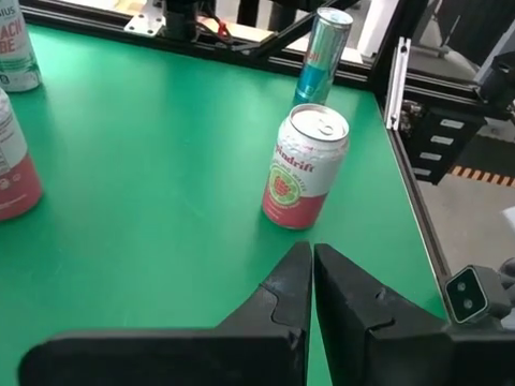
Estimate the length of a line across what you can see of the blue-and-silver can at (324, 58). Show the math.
Actual size ~ 4.9 cm
Edges: (305, 54), (337, 62)
Size in the image = sqrt((337 - 305)**2 + (62 - 54)**2) = 33 px
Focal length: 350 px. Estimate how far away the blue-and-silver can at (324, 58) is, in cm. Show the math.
Distance = focal length * actual size / size in the image = 350 * 4.9 / 33 = 52.0 cm
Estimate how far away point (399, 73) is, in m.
0.575
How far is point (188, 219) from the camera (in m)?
0.359
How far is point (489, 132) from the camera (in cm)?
248.0
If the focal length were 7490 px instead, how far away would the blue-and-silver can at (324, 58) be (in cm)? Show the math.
Distance = focal length * actual size / size in the image = 7490 * 4.9 / 33 = 1112.2 cm
